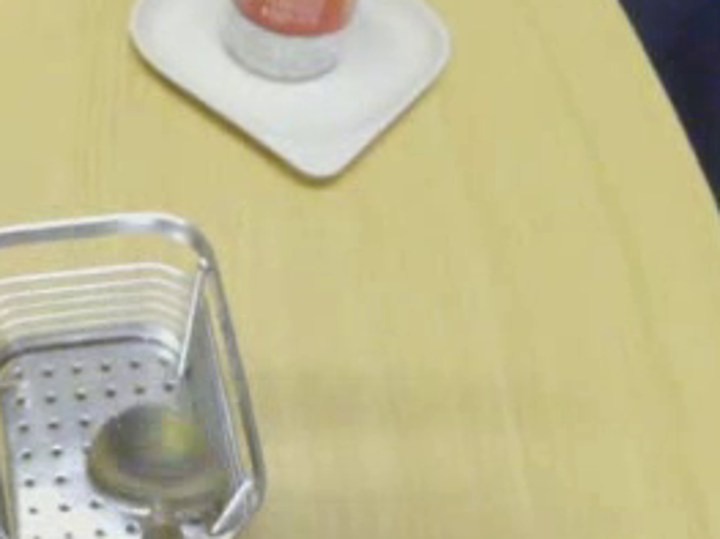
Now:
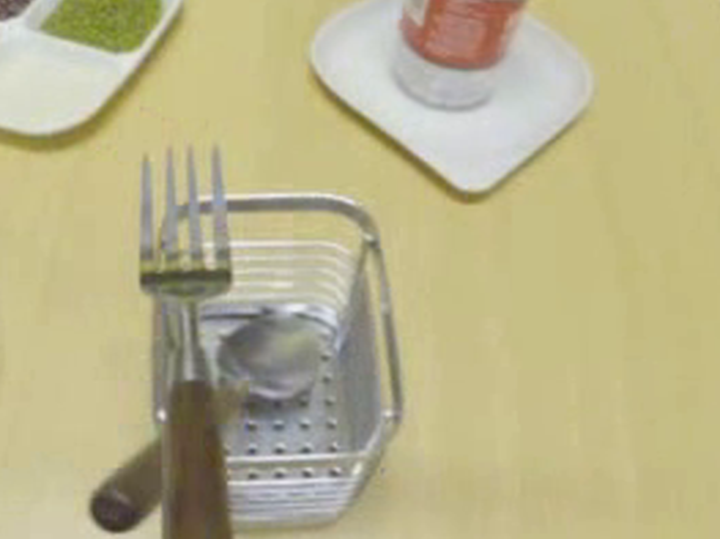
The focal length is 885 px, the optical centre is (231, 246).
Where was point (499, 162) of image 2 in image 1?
[348, 140]
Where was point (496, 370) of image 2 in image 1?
[367, 385]
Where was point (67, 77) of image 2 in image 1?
out of view
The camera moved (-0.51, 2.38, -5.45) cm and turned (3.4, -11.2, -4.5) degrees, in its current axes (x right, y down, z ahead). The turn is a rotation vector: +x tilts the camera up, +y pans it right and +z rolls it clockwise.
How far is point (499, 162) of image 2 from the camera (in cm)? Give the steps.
Match in image 1: (348, 140)
Lens distortion: too large to triangulate
Estimated depth ≈ 42.3 cm
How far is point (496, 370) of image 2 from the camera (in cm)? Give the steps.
Match in image 1: (367, 385)
Lens distortion: too large to triangulate
Estimated depth ≈ 35.8 cm
